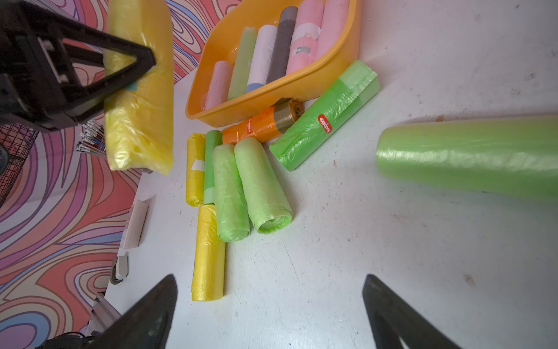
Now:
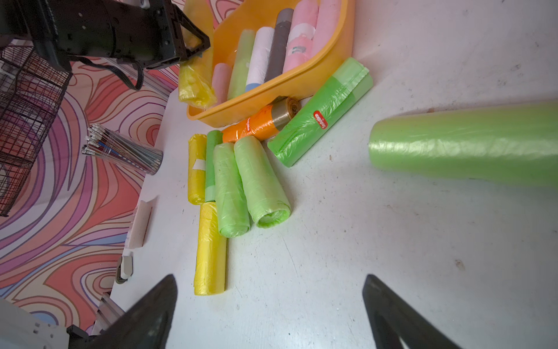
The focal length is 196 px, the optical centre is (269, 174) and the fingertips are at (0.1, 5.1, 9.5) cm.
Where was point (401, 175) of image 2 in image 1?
[409, 185]
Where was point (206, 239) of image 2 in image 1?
[205, 243]
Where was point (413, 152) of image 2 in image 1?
[424, 162]
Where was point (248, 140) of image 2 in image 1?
[250, 142]
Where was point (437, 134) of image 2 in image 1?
[450, 145]
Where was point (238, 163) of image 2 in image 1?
[238, 166]
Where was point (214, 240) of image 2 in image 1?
[212, 244]
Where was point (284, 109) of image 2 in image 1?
[288, 112]
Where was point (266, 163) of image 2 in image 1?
[268, 167]
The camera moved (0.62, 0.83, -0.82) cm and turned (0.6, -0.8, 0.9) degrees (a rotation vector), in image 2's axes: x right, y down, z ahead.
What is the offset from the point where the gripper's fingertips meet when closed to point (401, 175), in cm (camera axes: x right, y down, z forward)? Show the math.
Match in image 1: (409, 185)
Lens distortion: small
Without the rotation = (409, 185) rotated by (-0.6, 0.8, -0.9) degrees = (413, 185)
Shift in x = 413 - 401 = 12 px
Pixels from centre = 413 - 269 = 144 px
Depth = (focal length * move right - pixels from centre * move ahead) / shift = (196 * 0.62 - 144 * (-0.82)) / 12 = (121.52 - (-118.08)) / 12 = 239.6 / 12 = 20.0 cm
Right of the camera = (x - centre x) * depth / focal length = (401 - 269) * 20.0 / 196 = 13.5 cm
Down from the camera = (y - centre y) * depth / focal length = (175 - 174) * 20.0 / 196 = 0.1 cm
From the fingertips = (right, down, depth) - fingertips = (13.5, 0.1, 20.0) - (0.1, 5.1, 9.5) = (13.4, -5.0, 10.5) cm
Between the fingers? no
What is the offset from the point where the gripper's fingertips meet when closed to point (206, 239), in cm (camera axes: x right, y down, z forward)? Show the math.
Match in image 1: (205, 243)
Lens distortion: small
Without the rotation = (205, 243) rotated by (-0.6, 0.8, -0.9) degrees = (209, 246)
Shift in y = 246 - 239 = 7 px, too small to triangulate
Estimated depth ≈ 31.4 cm
Right of the camera ≈ -10.1 cm
Down from the camera ≈ 9.7 cm
From the fingertips = (right, down, depth) - fingertips = (-10.1, 9.7, 31.4) - (0.1, 5.1, 9.5) = (-10.2, 4.6, 21.9) cm
Between the fingers? no
